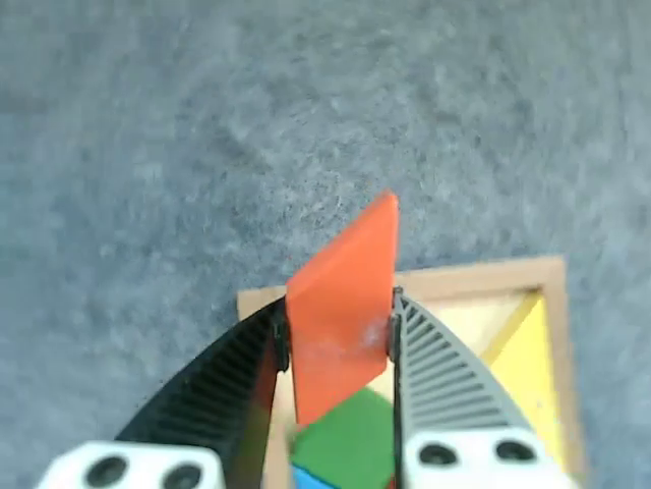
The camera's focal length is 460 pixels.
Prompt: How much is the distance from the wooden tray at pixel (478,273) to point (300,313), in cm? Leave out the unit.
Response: 8.2

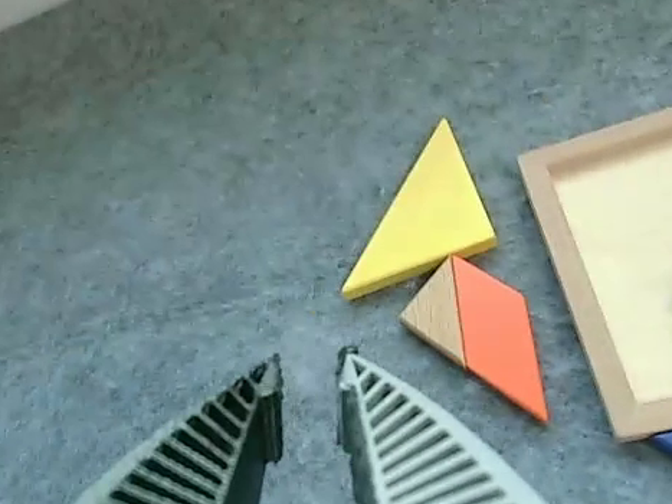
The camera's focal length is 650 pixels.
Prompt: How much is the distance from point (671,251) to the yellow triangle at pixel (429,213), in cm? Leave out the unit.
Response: 9.2

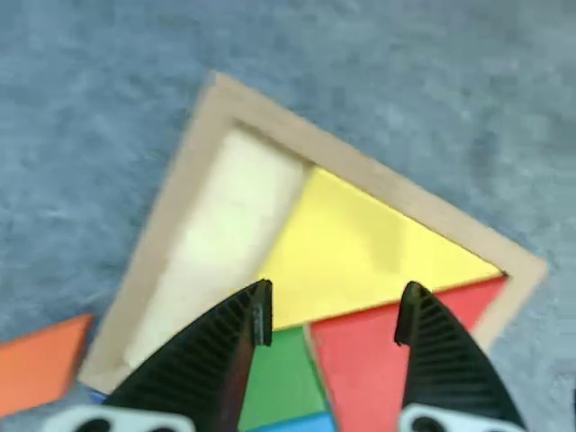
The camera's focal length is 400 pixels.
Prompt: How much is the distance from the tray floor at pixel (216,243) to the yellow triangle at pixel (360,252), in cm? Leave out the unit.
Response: 5.0

